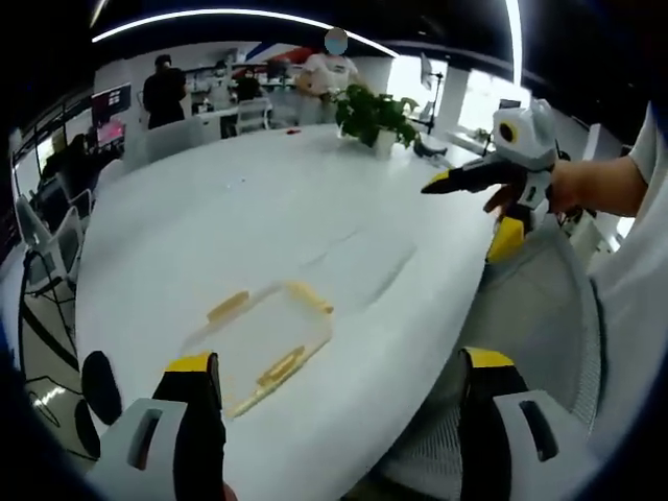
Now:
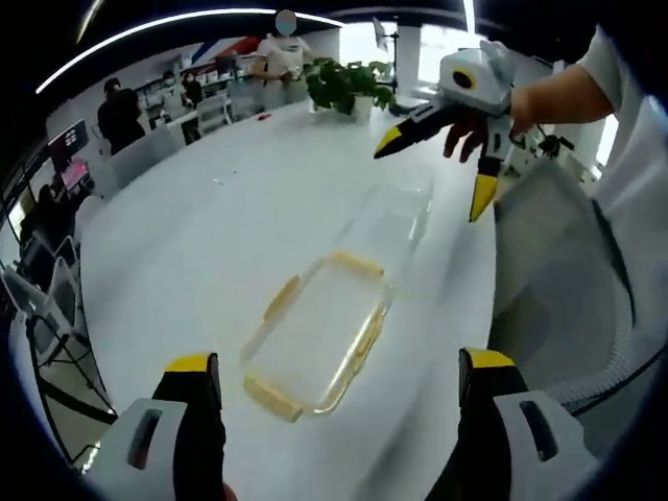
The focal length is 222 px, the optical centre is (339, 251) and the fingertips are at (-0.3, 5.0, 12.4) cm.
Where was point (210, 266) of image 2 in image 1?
[190, 260]
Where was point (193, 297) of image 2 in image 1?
[168, 283]
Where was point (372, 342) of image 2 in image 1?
[291, 371]
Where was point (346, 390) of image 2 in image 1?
[255, 404]
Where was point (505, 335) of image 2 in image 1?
[443, 393]
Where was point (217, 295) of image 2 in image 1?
[185, 288]
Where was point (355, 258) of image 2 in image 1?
[309, 292]
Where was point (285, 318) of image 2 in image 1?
[229, 326]
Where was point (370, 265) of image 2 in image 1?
[319, 302]
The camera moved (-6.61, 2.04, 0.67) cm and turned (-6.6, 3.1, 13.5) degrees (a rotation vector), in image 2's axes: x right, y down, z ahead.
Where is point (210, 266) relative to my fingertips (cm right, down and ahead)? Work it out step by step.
In image 1: (190, 260)
Lens distortion: too large to triangulate
Estimated depth ≈ 28.8 cm
Right of the camera ≈ -19.1 cm
Down from the camera ≈ 2.2 cm
Offset = (right, down, depth) - fingertips = (-19.1, 2.2, 28.8) - (-0.3, 5.0, 12.4) = (-18.8, -2.8, 16.4) cm
If I closed now, would that point be between the fingertips? no
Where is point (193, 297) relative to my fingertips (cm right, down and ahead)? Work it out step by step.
In image 1: (168, 283)
Lens distortion: too large to triangulate
Estimated depth ≈ 24.9 cm
Right of the camera ≈ -19.8 cm
Down from the camera ≈ 6.3 cm
Offset = (right, down, depth) - fingertips = (-19.8, 6.3, 24.9) - (-0.3, 5.0, 12.4) = (-19.5, 1.3, 12.5) cm
If I closed now, would that point be between the fingertips? no
